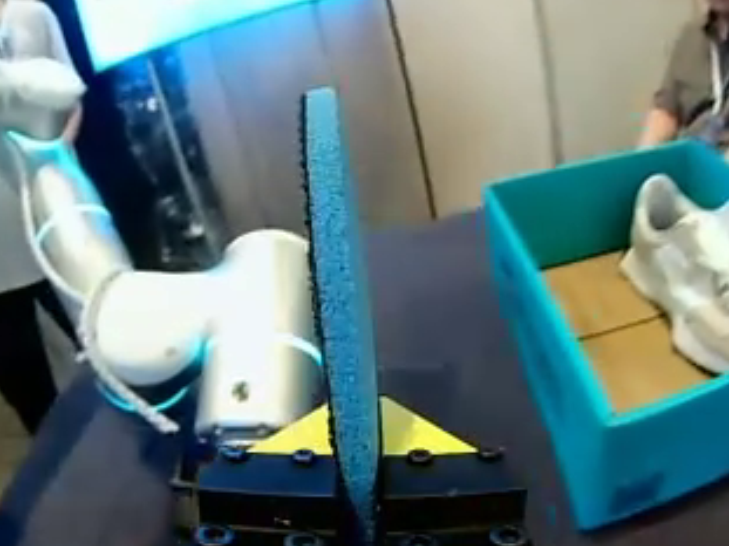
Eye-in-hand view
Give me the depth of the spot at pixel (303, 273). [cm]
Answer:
43.1 centimetres
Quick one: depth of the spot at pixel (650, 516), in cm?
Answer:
31.1 centimetres
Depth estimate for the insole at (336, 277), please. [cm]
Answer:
9.5 centimetres
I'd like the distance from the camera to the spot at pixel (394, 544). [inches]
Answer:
2.9 inches
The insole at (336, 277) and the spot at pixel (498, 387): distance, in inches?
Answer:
17.0 inches
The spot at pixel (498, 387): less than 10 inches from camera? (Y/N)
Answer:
N
